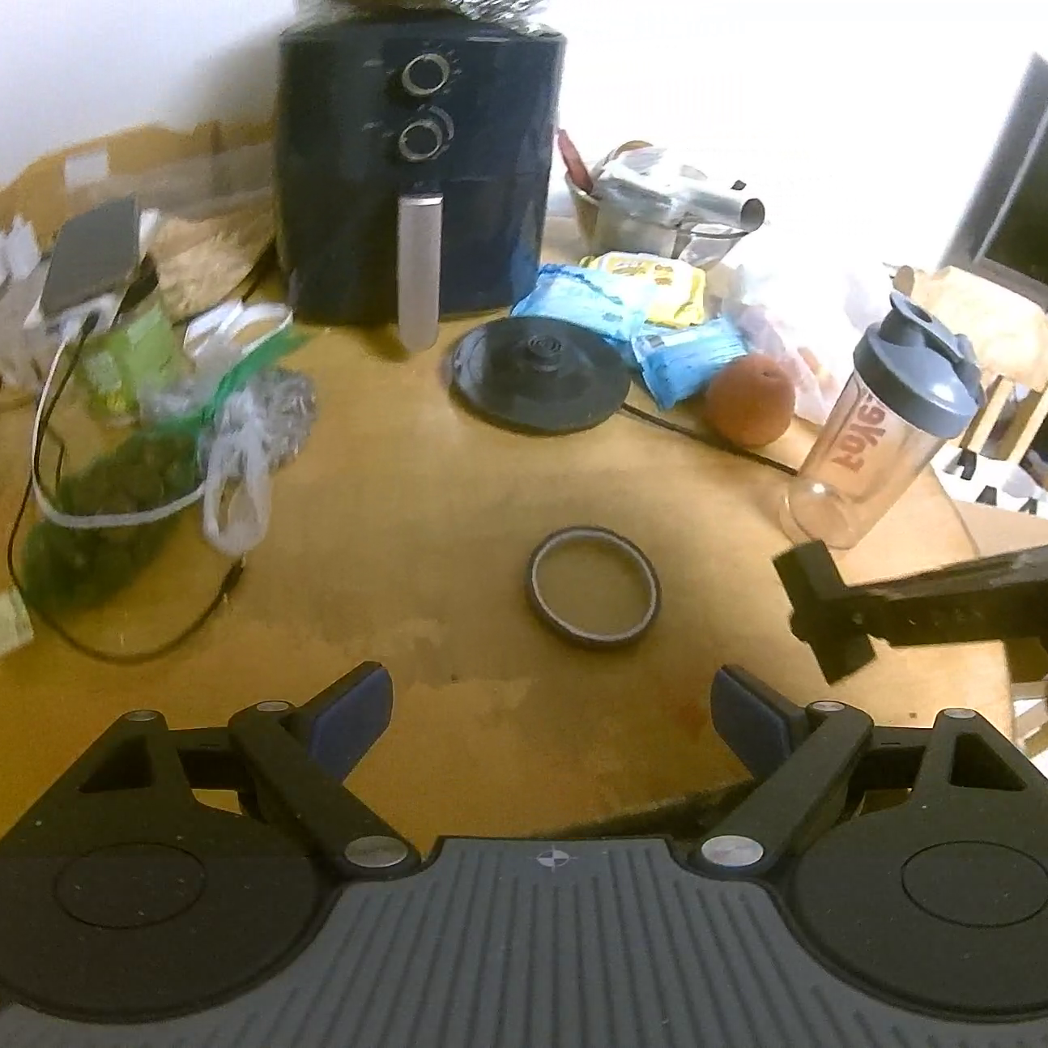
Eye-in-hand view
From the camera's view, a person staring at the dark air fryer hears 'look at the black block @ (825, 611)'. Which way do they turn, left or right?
Right.

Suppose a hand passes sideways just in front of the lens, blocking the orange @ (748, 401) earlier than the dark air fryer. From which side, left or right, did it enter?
Right.

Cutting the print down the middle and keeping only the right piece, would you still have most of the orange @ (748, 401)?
Yes.

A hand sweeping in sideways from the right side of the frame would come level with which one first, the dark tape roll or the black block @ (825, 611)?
The black block.

